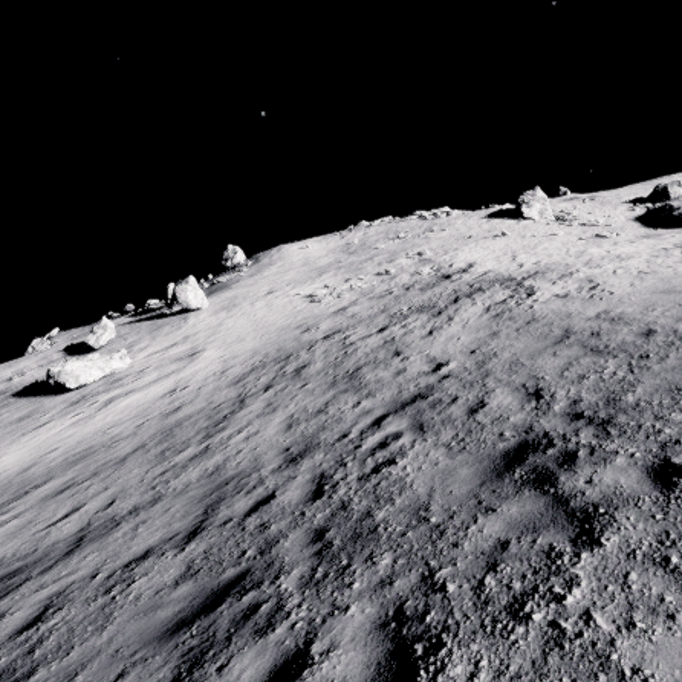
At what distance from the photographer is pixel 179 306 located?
34790mm

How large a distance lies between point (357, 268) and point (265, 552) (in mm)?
33732

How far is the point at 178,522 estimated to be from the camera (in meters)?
8.85

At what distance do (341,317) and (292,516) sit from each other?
17.5 metres

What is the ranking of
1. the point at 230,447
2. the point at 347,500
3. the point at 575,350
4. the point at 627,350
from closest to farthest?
the point at 347,500 < the point at 627,350 < the point at 575,350 < the point at 230,447

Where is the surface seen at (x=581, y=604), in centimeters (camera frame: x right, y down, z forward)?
(184, 199, 379)

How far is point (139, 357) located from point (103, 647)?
23.3 metres

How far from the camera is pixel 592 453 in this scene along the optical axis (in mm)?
6017

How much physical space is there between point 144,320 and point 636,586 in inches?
1491

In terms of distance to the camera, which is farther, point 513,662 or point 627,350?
point 627,350

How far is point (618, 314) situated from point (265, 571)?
33.6 ft

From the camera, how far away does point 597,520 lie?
471 cm

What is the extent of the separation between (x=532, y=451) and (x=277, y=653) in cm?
400

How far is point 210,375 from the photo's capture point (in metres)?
20.4

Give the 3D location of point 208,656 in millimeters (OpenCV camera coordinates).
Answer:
(-1240, 2971, 4907)

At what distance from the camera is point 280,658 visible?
14.7 ft

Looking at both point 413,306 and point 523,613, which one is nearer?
point 523,613

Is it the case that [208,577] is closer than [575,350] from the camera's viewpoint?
Yes

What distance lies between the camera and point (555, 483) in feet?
18.5

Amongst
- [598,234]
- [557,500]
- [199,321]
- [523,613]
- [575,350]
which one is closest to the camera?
[523,613]

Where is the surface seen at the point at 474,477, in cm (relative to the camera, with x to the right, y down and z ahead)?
(177, 178, 651)

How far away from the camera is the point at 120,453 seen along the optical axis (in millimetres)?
14600

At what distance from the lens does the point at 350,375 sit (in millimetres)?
14222
